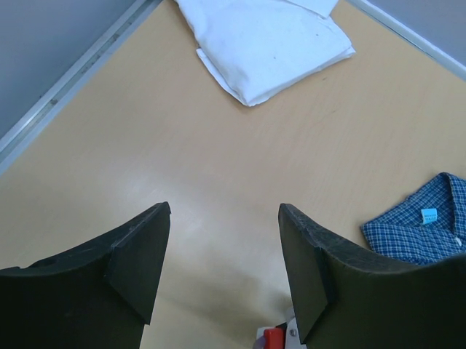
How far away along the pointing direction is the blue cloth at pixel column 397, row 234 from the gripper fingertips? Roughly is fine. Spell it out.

Eight centimetres.

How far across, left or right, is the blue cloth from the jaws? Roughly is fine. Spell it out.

Twenty centimetres to the right.

